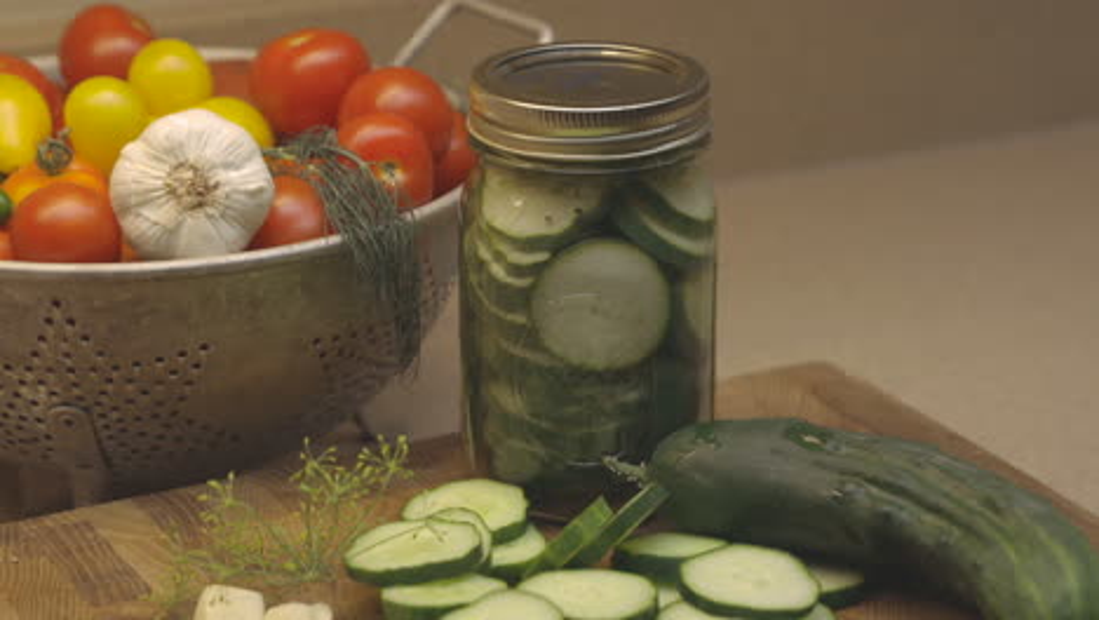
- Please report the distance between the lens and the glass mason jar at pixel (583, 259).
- 94.7 cm
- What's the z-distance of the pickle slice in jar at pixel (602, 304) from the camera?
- 95.1 cm
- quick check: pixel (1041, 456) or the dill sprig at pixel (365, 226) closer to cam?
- the dill sprig at pixel (365, 226)
